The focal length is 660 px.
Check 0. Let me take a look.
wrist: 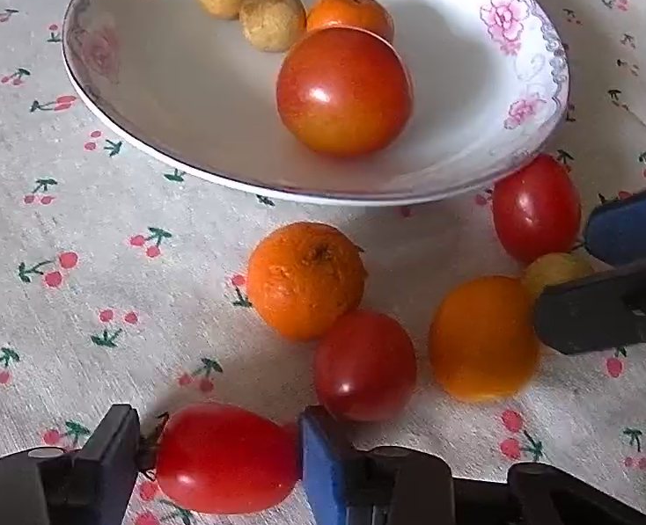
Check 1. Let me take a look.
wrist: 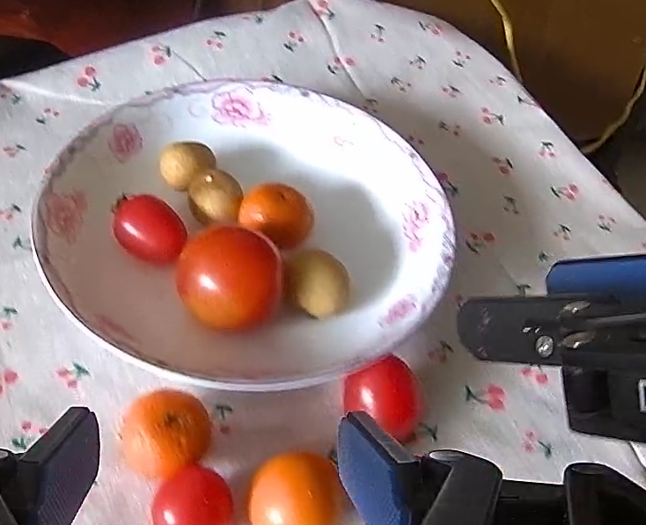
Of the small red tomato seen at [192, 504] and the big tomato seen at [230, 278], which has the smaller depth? the small red tomato
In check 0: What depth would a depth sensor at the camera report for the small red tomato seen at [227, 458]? 13.5 cm
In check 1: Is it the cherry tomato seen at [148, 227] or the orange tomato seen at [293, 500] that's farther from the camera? the cherry tomato
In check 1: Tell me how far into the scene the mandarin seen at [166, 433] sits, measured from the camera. 21.7 cm
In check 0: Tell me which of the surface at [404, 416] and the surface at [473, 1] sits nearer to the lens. the surface at [404, 416]
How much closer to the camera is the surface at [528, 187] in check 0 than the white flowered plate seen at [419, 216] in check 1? 10.9 cm
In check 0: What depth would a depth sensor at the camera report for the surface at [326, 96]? 19.3 cm
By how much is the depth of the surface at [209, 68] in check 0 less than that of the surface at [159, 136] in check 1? 8.6 cm
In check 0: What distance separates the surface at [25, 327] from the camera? 17.8 cm
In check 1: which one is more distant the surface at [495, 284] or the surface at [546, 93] the surface at [546, 93]
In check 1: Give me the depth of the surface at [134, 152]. 31.8 cm
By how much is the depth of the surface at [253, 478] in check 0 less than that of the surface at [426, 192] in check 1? 17.1 cm
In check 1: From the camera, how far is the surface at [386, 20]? 42.5 cm
